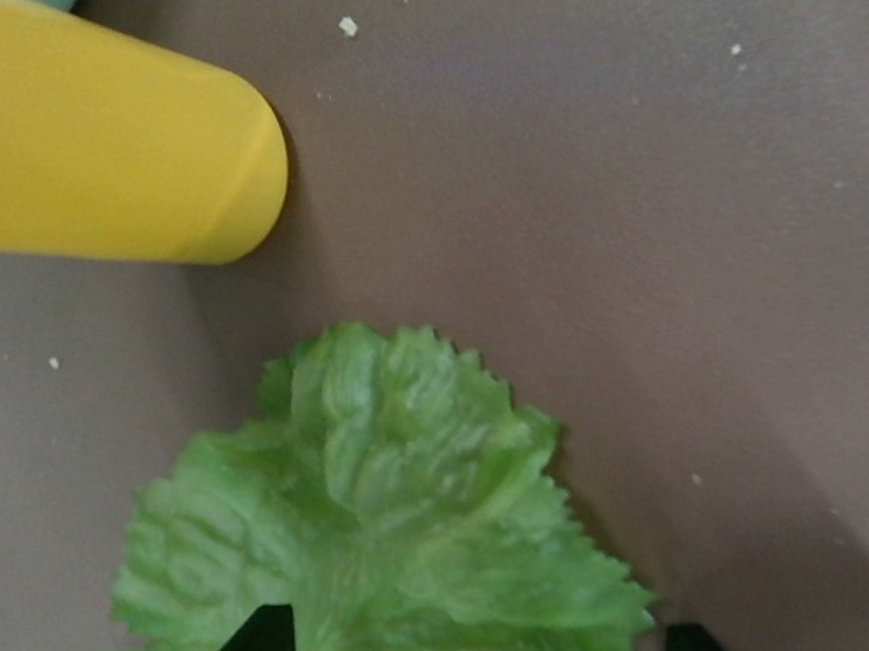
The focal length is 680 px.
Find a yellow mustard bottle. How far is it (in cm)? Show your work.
Position in the image: (121, 147)
Endpoints: (122, 259), (131, 38)
Size in the image = √((131 - 122)² + (259 - 38)²) = 221 px
Physical size ≈ 4.4 cm
Distance = focal length × physical size / size in the image = 680 × 4.4 / 221 = 13.5 cm
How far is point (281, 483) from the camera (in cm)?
16.5
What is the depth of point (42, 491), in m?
0.220
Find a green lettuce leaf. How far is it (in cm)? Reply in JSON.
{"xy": [387, 503], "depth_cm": 15.4}
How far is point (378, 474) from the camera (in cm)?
15.4
